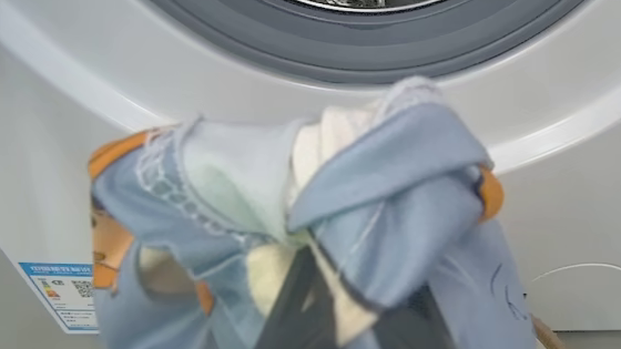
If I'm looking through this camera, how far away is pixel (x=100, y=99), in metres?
Estimated at 0.341 m.

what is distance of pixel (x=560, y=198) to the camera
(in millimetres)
I'd estimate 368 mm.

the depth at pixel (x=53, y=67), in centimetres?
I'd say 32.6 cm.

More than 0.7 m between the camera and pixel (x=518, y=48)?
Nope.

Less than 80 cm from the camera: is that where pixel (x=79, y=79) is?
Yep.

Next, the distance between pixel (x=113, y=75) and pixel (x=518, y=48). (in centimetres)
~24.5 cm

